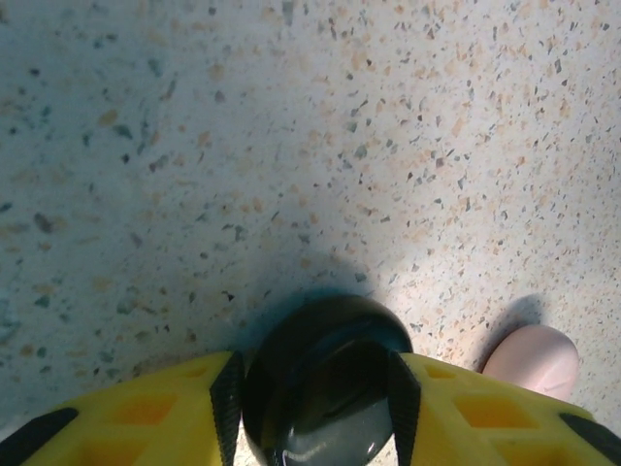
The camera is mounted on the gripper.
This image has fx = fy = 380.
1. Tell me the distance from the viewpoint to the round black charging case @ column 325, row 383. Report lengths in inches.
Somewhere near 3.2 in.
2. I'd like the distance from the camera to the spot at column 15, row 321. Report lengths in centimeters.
Its depth is about 6.8 cm.
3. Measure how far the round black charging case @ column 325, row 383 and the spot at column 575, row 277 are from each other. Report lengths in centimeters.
Just about 15.7 cm.
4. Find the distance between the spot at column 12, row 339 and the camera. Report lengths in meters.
It's roughly 0.068 m from the lens.
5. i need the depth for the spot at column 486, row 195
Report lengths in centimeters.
Maybe 12.5 cm.
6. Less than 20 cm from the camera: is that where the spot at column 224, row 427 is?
yes
